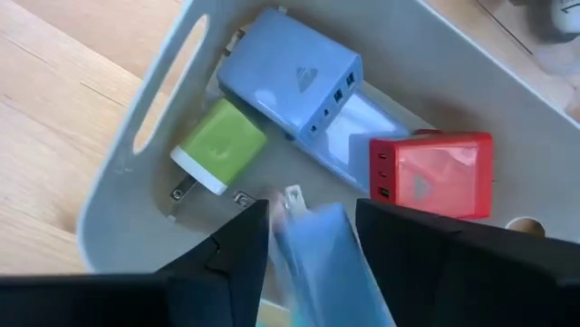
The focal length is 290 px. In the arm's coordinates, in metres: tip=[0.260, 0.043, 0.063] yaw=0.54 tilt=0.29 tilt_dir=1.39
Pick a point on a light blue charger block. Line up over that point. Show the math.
Light blue charger block: pixel (323, 250)
Where the gripper would land: (317, 212)
Error right in the picture ≈ -0.002 m
Error up in the picture ≈ -0.008 m
Picture right, in the arm's axes = (cos(yaw), sin(yaw)) = (cos(0.54), sin(0.54)) = (0.858, 0.514)
Picture up, in the arm's axes = (-sin(yaw), cos(yaw)) = (-0.514, 0.858)
Move = error right * picture right + error up * picture up = -0.002 * (0.858, 0.514) + (-0.008) * (-0.514, 0.858) = (0.002, -0.008) m
New position = tip + move = (0.260, 0.043) + (0.002, -0.008) = (0.262, 0.035) m
Distance to move = sqrt(0.002^2 + (-0.008)^2) = 0.008 m
Already lined up (within 0.02 m)? 0.008 < 0.02, so yes
